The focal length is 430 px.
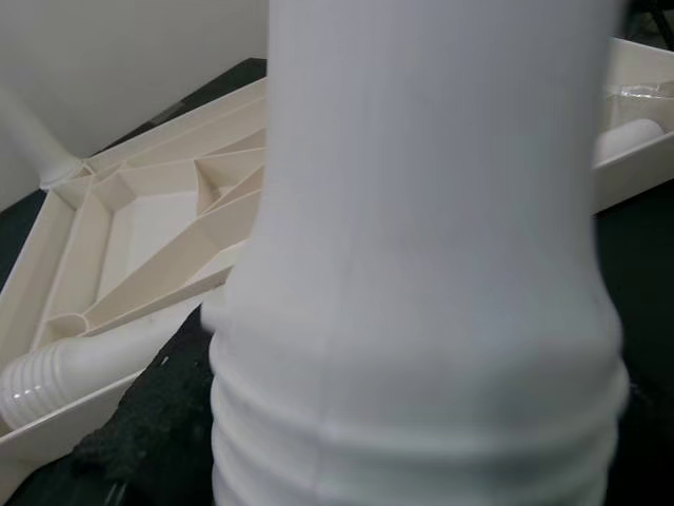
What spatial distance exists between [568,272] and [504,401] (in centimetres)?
3.7

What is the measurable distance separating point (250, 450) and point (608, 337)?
0.06 m

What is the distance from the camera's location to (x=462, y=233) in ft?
0.29

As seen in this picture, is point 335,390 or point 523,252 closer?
point 335,390

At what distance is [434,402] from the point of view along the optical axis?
0.06 meters

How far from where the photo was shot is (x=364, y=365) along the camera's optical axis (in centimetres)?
6.8

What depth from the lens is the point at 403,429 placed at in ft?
0.20

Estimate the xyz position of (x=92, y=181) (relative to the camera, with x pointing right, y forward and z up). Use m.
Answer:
(-0.249, 0.425, 0.067)

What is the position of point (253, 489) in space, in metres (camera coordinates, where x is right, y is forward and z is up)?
(-0.013, 0.061, -0.035)

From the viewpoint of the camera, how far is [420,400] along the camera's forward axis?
0.06 m

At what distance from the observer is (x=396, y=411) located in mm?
64

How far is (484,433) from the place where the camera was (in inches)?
2.41

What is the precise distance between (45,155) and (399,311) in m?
0.49

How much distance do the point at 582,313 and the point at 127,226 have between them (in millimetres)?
382

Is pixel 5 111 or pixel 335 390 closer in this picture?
pixel 335 390

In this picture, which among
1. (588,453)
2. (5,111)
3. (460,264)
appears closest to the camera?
(588,453)

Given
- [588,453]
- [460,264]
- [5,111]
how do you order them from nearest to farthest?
1. [588,453]
2. [460,264]
3. [5,111]

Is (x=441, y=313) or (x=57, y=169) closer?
(x=441, y=313)

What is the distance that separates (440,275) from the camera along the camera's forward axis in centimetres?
8.1

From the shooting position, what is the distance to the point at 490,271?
83 mm

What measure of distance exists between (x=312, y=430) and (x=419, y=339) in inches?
0.87

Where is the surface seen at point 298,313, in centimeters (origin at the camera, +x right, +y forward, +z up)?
(-0.8, 7.8, -1.2)
